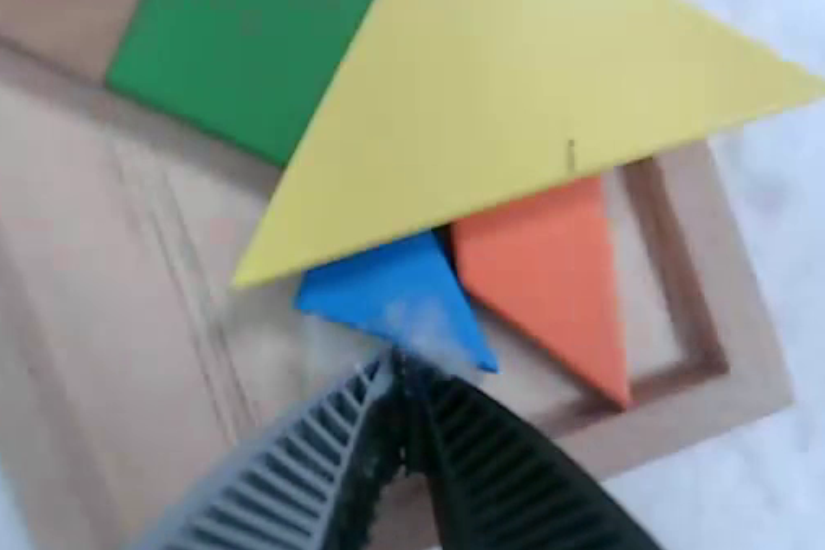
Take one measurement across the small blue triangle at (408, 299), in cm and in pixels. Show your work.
Actual size ≈ 1.7 cm
Edges: (392, 342), (434, 233)
Size in the image = √((434 - 392)² + (342 - 233)²) = 117 px
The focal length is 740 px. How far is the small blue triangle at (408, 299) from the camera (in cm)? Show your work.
Distance from the camera = focal length × actual size / size in the image = 740 × 1.7 / 117 = 10.8 cm
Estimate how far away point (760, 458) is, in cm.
12.0
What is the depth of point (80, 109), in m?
0.107
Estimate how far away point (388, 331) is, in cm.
10.9
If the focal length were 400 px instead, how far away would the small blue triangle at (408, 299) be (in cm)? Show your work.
Distance from the camera = focal length × actual size / size in the image = 400 × 1.7 / 117 = 5.8 cm
